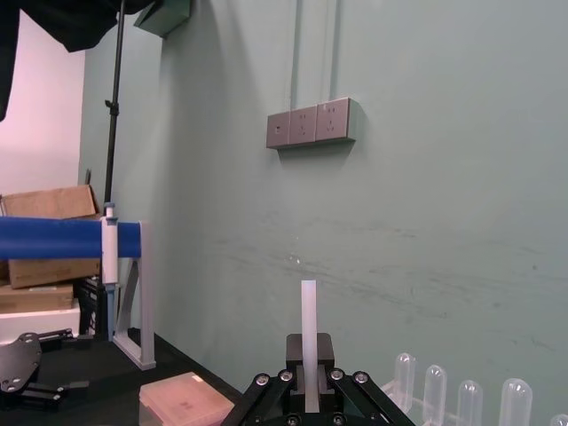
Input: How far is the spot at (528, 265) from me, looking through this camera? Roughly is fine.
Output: About 53 cm.
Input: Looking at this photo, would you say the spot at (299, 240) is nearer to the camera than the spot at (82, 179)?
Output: Yep.
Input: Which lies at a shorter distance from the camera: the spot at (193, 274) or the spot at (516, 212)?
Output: The spot at (516, 212).
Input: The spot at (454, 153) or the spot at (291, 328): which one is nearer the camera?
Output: The spot at (454, 153).
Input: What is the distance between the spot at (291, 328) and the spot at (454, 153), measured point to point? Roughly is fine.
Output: About 56 cm.
